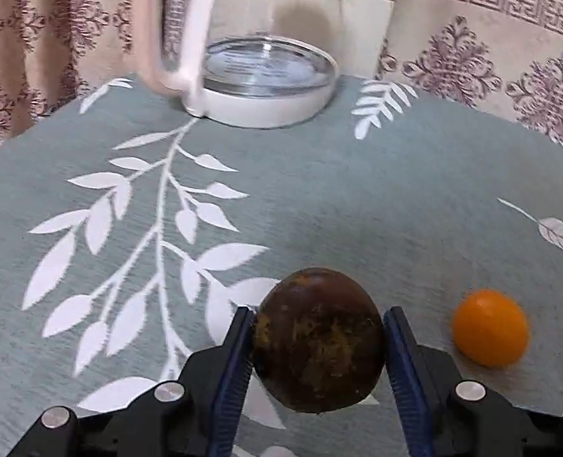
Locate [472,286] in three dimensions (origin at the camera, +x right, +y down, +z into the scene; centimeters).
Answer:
(11.2, 3.5, 21.0)

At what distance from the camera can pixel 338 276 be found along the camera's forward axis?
0.117m

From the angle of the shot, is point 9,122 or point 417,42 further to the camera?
point 9,122

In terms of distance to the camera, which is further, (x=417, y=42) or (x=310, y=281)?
(x=417, y=42)

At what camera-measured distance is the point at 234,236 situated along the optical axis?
0.728 feet

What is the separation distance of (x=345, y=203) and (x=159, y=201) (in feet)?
0.393

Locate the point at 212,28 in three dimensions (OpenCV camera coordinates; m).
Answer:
(-0.058, -0.158, 0.280)

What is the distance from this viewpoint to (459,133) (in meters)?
0.354

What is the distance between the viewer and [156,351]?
0.543 feet

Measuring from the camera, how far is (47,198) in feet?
0.727

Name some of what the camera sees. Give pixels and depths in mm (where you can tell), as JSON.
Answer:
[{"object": "dark brown round fruit", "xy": [317, 342], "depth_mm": 105}, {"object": "table", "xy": [384, 199], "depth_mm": 263}, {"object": "small orange", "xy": [491, 326], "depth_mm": 161}, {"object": "glass kettle", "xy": [256, 14]}]

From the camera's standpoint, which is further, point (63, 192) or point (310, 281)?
point (63, 192)

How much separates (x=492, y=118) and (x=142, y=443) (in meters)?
0.459

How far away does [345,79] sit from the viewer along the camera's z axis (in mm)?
413

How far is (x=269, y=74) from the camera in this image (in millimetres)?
315

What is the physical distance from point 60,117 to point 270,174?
19.6 cm

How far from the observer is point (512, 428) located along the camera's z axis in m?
0.058

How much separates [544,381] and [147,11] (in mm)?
340
